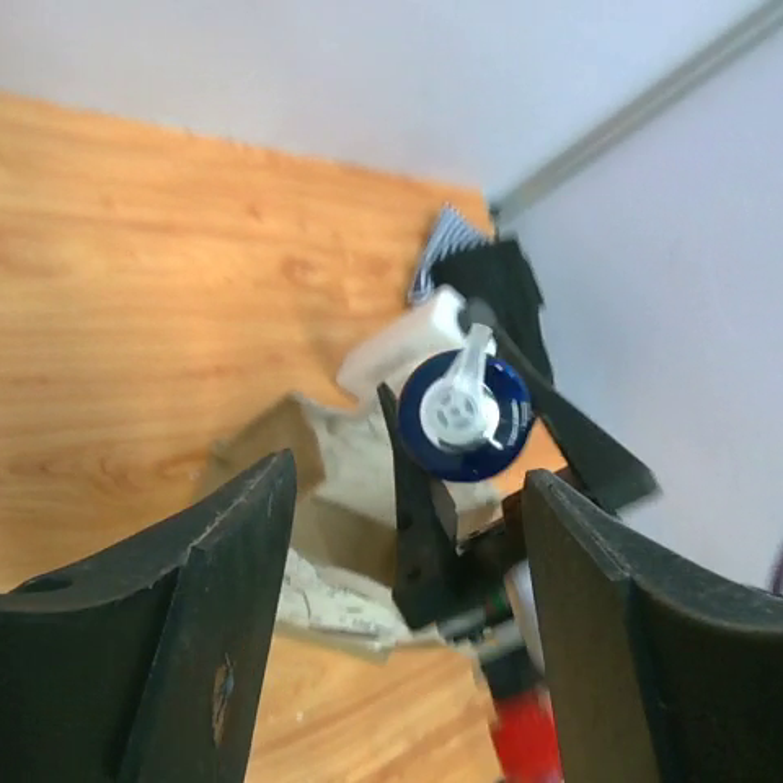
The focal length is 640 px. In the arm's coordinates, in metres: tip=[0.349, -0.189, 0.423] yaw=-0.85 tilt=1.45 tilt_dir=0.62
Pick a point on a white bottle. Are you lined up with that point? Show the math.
White bottle: pixel (428, 330)
Going straight down, the gripper lands at: (47, 661)
Error right in the picture ≈ 0.197 m
Error up in the picture ≈ 0.276 m
Picture right, in the arm's axes = (cos(yaw), sin(yaw)) = (cos(-0.85), sin(-0.85)) = (0.660, -0.751)
Picture up, in the arm's axes = (-sin(yaw), cos(yaw)) = (0.751, 0.660)
Move = error right × picture right + error up × picture up = 0.197 × (0.660, -0.751) + 0.276 × (0.751, 0.660) = (0.337, 0.034) m
New position = tip + move = (0.349, -0.189) + (0.337, 0.034) = (0.686, -0.155) m
Length of the move = √(0.337² + 0.034²) = 0.339 m
Lined up (within 0.02 m)? 0.339 ≥ 0.02, so no
